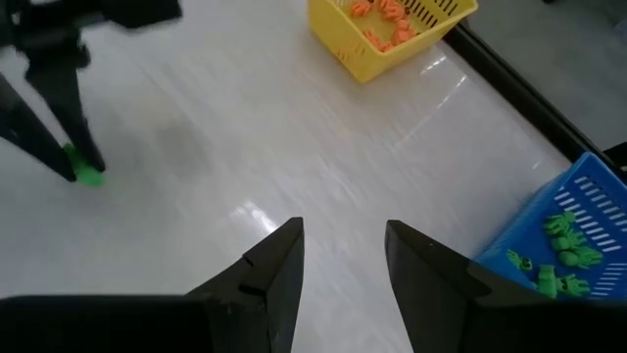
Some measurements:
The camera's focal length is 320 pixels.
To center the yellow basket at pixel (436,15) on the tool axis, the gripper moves 127 mm right and 103 mm up.
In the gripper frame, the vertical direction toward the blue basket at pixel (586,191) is down.
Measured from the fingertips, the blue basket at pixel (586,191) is 306 mm away.
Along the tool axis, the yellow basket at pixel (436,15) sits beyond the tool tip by 307 mm.
